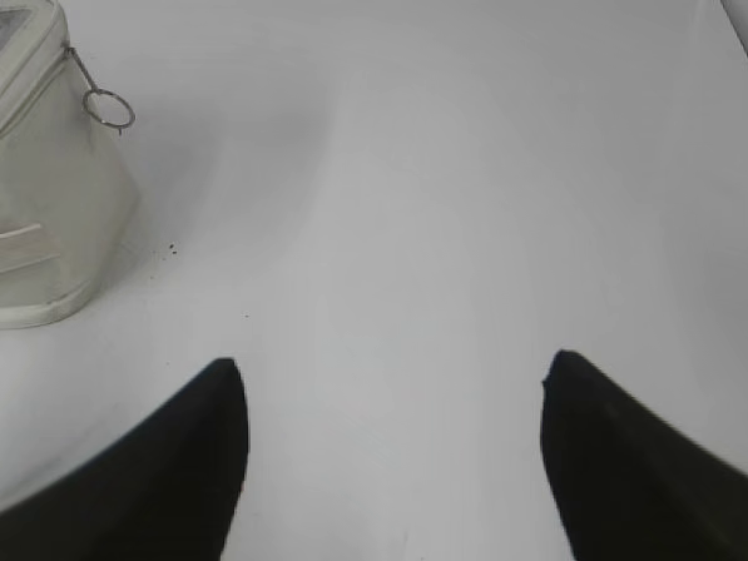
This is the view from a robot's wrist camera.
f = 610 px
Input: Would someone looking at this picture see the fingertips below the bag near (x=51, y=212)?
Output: yes
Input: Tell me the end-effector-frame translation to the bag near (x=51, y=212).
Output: left: 18.6 centimetres, down: 3.5 centimetres, forward: 23.2 centimetres
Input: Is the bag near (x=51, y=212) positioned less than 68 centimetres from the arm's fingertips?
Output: yes
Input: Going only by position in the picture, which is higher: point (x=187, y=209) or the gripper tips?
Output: point (x=187, y=209)
